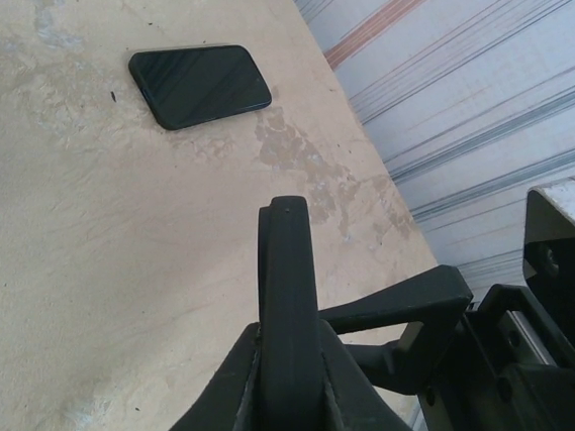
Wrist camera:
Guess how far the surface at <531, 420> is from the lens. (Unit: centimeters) 12.0 centimeters.
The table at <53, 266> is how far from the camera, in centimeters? 24.3 centimeters.
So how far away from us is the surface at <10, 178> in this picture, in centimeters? 24.2 centimeters.
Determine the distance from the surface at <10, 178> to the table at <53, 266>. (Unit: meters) 0.062 meters.
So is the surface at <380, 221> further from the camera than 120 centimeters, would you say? No.
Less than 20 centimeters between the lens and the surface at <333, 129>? No.
